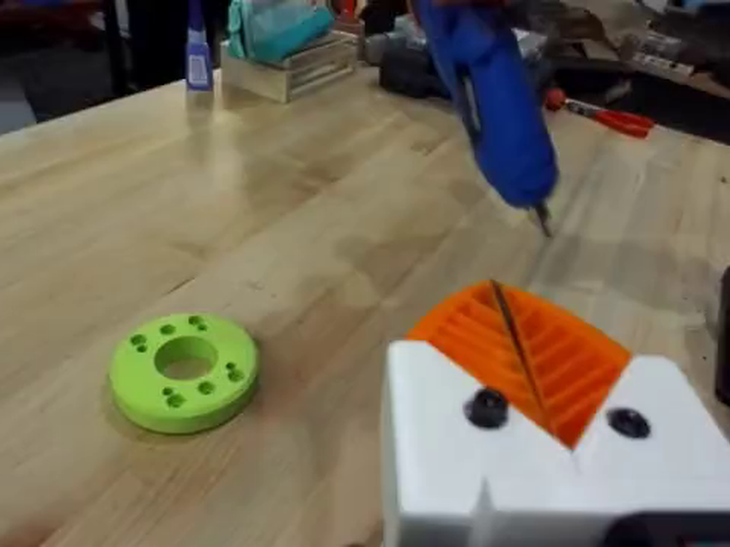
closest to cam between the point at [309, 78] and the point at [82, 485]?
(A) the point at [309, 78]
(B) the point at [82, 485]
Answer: B
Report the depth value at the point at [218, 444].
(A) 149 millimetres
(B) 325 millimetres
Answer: B
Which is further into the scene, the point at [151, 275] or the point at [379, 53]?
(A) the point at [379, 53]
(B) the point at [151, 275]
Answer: A
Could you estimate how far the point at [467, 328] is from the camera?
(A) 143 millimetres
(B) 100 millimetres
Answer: A
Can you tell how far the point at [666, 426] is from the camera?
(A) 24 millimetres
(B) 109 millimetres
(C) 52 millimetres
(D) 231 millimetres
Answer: B
